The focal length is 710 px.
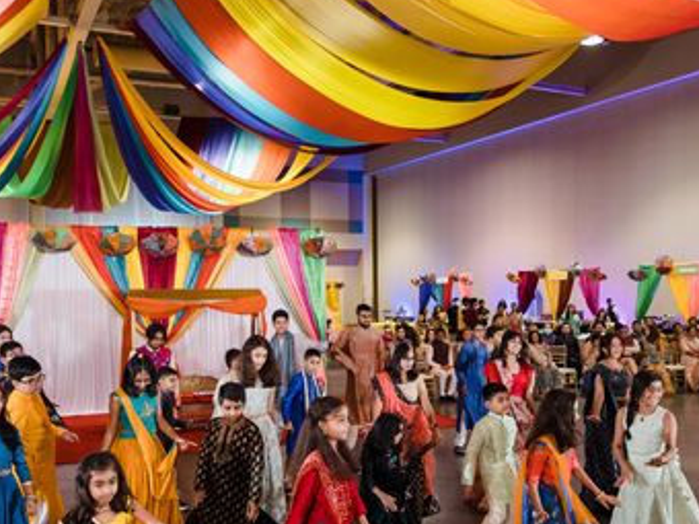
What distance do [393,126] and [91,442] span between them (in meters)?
4.52

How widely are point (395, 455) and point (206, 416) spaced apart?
4573 mm

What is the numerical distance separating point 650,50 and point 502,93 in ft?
32.0

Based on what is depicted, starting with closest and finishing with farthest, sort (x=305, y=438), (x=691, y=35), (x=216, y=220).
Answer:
(x=305, y=438) → (x=691, y=35) → (x=216, y=220)

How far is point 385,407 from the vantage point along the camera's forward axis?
4381 mm

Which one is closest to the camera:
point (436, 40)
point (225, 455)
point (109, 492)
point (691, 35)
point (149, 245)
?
point (109, 492)

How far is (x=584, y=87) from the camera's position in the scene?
15581 millimetres

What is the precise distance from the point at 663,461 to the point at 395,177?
59.2ft

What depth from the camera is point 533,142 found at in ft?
55.7

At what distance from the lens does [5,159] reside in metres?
7.12

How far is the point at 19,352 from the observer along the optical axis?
5.10 meters

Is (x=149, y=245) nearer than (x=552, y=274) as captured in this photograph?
Yes

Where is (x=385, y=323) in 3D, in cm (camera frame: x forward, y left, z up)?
(1593, -75, -139)

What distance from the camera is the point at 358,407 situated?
6.20 meters

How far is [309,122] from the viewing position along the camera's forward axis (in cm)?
616

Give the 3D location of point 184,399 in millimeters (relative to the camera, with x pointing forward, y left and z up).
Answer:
(8132, 1959, -1624)

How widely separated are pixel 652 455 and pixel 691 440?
166 inches

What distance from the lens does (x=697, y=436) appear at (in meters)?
7.88

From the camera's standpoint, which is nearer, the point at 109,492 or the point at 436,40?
the point at 109,492

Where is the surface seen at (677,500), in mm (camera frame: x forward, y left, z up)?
(3848, -1689, -1250)

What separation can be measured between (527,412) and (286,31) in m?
3.27

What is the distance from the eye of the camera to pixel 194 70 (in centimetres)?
608

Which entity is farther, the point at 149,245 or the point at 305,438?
the point at 149,245
